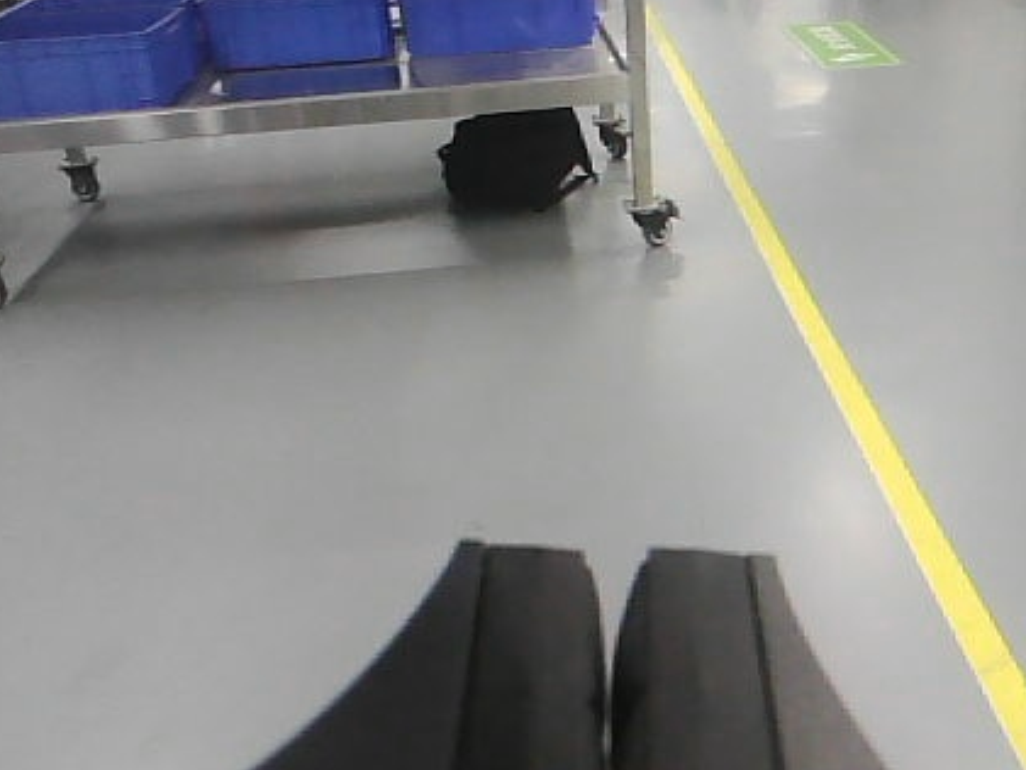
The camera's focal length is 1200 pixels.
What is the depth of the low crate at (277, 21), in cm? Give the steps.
True span: about 42.0 cm
Edges: (204, 26), (389, 15)
Apparent span = sqrt((389 - 204)^2 + (26 - 15)^2) = 185 px
Depth = focal length * true span / apparent span = 1200 * 42.0 / 185 = 272.4 cm
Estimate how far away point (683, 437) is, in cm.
191.6
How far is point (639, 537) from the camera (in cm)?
168.3
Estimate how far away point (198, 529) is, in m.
1.749
